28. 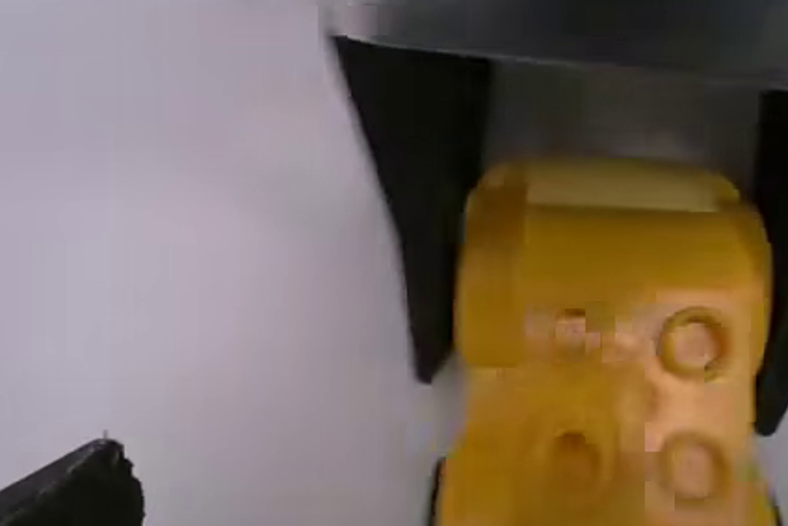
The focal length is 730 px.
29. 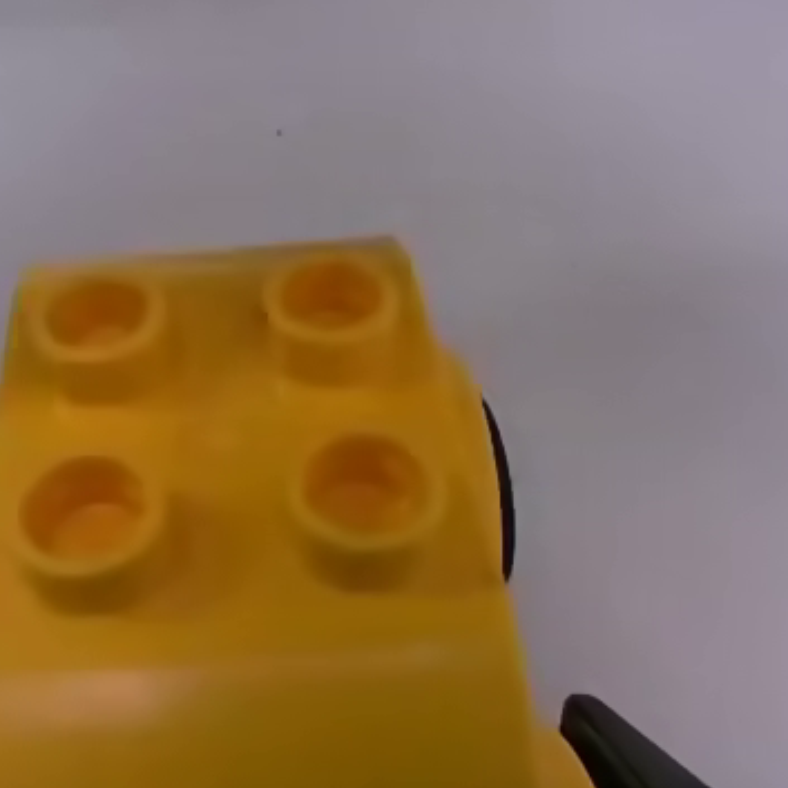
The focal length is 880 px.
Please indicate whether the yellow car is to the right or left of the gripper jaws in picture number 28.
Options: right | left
right
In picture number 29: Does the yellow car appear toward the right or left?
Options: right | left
left
